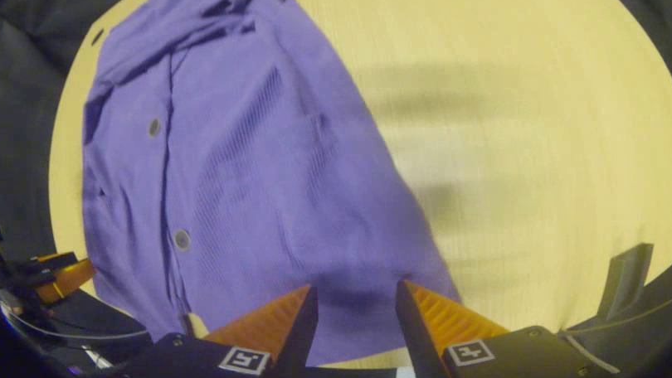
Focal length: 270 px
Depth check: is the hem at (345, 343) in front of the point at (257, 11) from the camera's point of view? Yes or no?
Yes
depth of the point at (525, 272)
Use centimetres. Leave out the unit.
14.8
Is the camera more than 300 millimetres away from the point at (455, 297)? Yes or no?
No
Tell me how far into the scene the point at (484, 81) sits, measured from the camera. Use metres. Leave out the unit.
0.162
